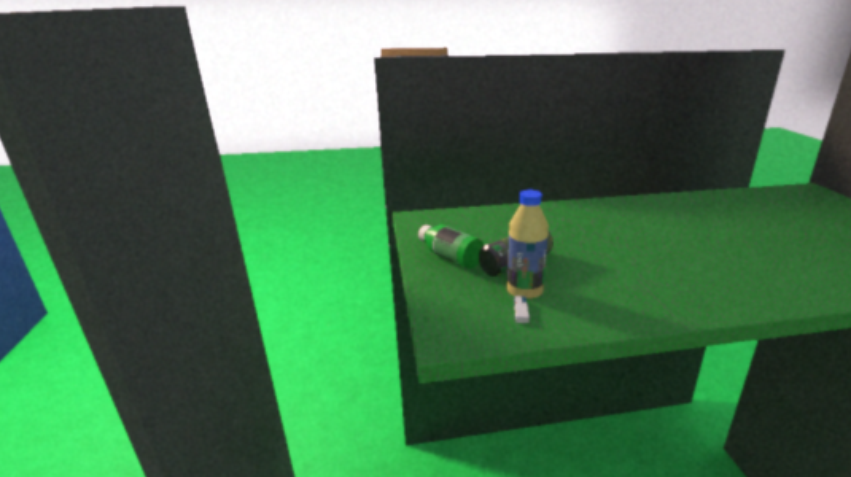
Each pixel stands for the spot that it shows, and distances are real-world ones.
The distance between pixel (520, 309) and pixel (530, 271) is 6 centimetres.
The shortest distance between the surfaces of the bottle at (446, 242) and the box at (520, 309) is 12 centimetres.
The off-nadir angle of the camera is 66°.
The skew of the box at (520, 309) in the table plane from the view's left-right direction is 84°.
